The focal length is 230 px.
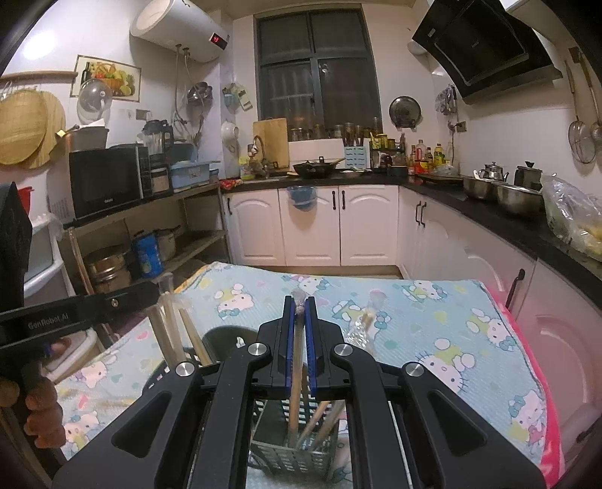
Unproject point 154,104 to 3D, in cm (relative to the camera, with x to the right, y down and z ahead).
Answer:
(-103.9, -102.4, 118.3)

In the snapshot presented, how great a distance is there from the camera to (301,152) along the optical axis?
1.947 m

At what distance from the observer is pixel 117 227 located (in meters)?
1.057

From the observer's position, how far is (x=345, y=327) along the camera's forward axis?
1.285ft

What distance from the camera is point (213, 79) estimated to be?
152.2 cm

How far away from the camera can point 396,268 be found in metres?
1.587

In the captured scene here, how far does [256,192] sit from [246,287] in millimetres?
1134

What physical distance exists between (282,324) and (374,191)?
1489 mm

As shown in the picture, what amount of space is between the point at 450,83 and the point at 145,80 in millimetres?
2286

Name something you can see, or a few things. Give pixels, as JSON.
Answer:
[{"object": "slotted holder", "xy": [297, 447]}]

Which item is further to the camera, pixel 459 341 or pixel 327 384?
pixel 459 341

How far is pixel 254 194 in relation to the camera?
157.5 centimetres

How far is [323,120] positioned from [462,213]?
1706 millimetres

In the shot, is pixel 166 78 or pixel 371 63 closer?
pixel 166 78

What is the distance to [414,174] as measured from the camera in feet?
5.178

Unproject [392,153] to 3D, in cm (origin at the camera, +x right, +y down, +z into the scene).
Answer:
(79.3, -79.3, 172.4)

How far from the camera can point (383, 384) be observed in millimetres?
65
